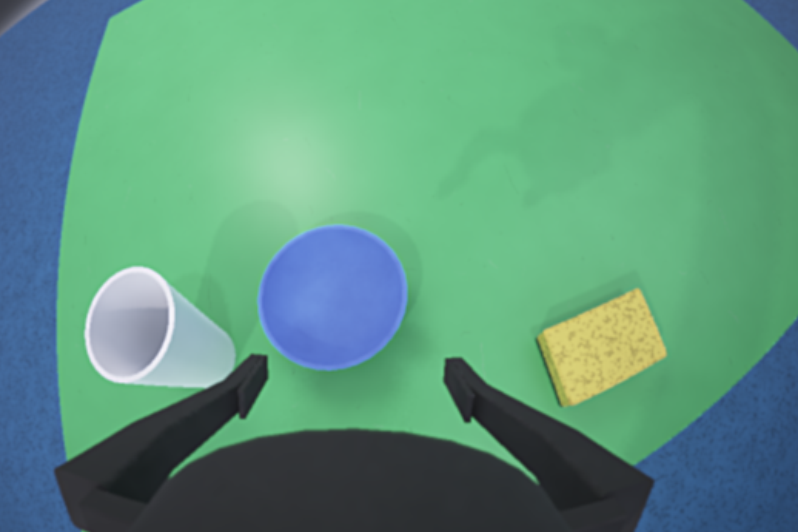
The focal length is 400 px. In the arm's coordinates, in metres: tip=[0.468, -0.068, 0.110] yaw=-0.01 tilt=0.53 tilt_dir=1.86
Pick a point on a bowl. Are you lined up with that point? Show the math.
Bowl: pixel (331, 296)
Where the gripper would land: (392, 396)
Gap right in the image: about -0.046 m
Gap up in the image: about 0.076 m
Image right, in the arm's axes = (cos(yaw), sin(yaw)) = (cos(-0.01), sin(-0.01)) = (1.000, -0.010)
Image up, in the arm's axes = (-sin(yaw), cos(yaw)) = (0.010, 1.000)
Move = gap right * image right + gap up * image up = -0.046 * (1.000, -0.010) + 0.076 * (0.010, 1.000) = (-0.045, 0.076) m
Target = tip + move = (0.468, -0.068) + (-0.045, 0.076) = (0.423, 0.008) m
Length of the move = sqrt((-0.045)^2 + 0.076^2) = 0.088 m
Lined up (within 0.02 m)? 0.088 >= 0.02, so no
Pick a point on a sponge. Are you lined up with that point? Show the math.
Sponge: pixel (600, 347)
Where the gripper would land: (392, 396)
Gap right in the image: about 0.145 m
Gap up in the image: about 0.018 m
Image right, in the arm's axes = (cos(yaw), sin(yaw)) = (cos(-0.01), sin(-0.01)) = (1.000, -0.010)
Image up, in the arm's axes = (-sin(yaw), cos(yaw)) = (0.010, 1.000)
Move = gap right * image right + gap up * image up = 0.145 * (1.000, -0.010) + 0.018 * (0.010, 1.000) = (0.145, 0.017) m
Target = tip + move = (0.468, -0.068) + (0.145, 0.017) = (0.613, -0.051) m
Length of the move = sqrt(0.145^2 + 0.017^2) = 0.146 m
Lined up (within 0.02 m)? 0.146 >= 0.02, so no
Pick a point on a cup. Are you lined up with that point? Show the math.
Cup: pixel (142, 330)
Where the gripper would land: (392, 396)
Gap right in the image: about -0.177 m
Gap up in the image: about 0.031 m
Image right, in the arm's axes = (cos(yaw), sin(yaw)) = (cos(-0.01), sin(-0.01)) = (1.000, -0.010)
Image up, in the arm's axes = (-sin(yaw), cos(yaw)) = (0.010, 1.000)
Move = gap right * image right + gap up * image up = -0.177 * (1.000, -0.010) + 0.031 * (0.010, 1.000) = (-0.177, 0.033) m
Target = tip + move = (0.468, -0.068) + (-0.177, 0.033) = (0.291, -0.035) m
Length of the move = sqrt((-0.177)^2 + 0.033^2) = 0.180 m
Lined up (within 0.02 m)? 0.180 >= 0.02, so no
